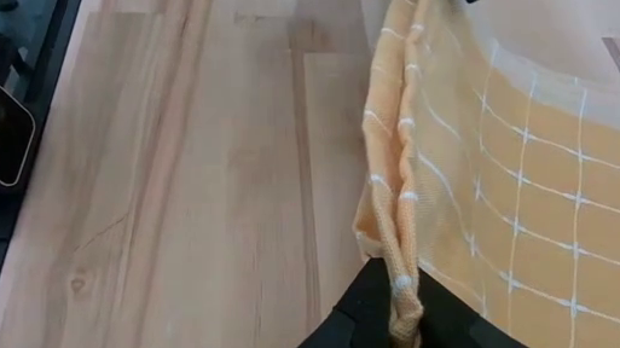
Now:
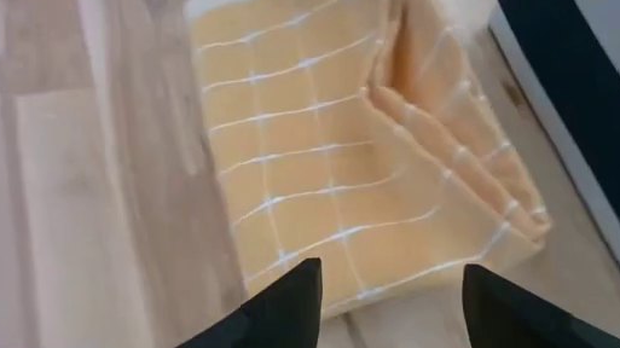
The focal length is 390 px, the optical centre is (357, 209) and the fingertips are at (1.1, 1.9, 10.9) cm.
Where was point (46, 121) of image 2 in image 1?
[327, 79]
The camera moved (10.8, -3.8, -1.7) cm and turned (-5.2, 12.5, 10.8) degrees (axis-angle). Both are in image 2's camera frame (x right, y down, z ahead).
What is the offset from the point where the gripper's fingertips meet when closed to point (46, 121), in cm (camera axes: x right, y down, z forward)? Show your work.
In image 1: (327, 79)
Lens distortion: small
Corrected for the turn = (327, 79) rotated by (5.2, -12.5, -10.8) degrees = (206, 48)
Parallax in x = 206 - 46 = 160 px
Pixels from centre = 206 - 357 = -151 px
Depth = (focal length * move right - pixels from centre * move ahead) / parallax = (390 * 10.8 - (-151) * (-1.7)) / 160 = (4212 - 256.7) / 160 = 3955.3 / 160 = 24.7 cm
Right of the camera ≈ -20.0 cm
Down from the camera ≈ -5.7 cm
Offset = (right, down, depth) - fingertips = (-20.0, -5.7, 24.7) - (1.1, 1.9, 10.9) = (-21.1, -7.6, 13.8) cm
Would the fingertips close on that exact spot? no
